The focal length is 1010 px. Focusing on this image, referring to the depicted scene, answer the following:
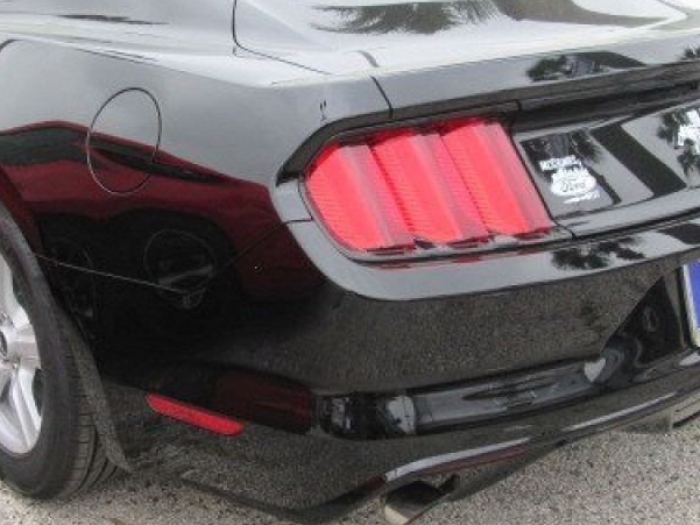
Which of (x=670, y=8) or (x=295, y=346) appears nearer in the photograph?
(x=295, y=346)

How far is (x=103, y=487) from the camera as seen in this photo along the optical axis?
240 centimetres

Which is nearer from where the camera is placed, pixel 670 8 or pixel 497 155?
pixel 497 155

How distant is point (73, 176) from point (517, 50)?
33.7 inches

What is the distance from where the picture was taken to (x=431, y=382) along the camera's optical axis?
170 cm

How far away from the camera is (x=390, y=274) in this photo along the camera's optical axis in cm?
163

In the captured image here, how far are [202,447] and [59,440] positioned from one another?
0.42 metres

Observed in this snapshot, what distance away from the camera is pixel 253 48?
73.4 inches

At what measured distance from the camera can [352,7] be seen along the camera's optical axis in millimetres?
2076

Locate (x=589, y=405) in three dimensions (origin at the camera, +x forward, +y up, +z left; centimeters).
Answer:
(183, -25, -42)

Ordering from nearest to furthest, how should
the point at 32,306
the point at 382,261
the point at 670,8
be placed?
the point at 382,261 → the point at 32,306 → the point at 670,8

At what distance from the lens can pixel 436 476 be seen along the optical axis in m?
1.74

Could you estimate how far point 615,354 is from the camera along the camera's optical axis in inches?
73.4

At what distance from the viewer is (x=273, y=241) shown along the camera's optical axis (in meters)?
1.63

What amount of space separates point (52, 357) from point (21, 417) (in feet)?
1.04

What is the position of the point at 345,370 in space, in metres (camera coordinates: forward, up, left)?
(1.65, -0.18, 0.01)

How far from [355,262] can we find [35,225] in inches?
29.6

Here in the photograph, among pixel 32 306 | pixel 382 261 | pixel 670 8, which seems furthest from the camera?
pixel 670 8

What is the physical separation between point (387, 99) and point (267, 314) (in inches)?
15.9

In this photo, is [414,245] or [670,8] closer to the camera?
[414,245]

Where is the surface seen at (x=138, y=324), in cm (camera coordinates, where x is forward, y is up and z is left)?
(183, -11, 39)

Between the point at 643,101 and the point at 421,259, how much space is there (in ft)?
1.92

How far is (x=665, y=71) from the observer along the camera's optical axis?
1903 millimetres
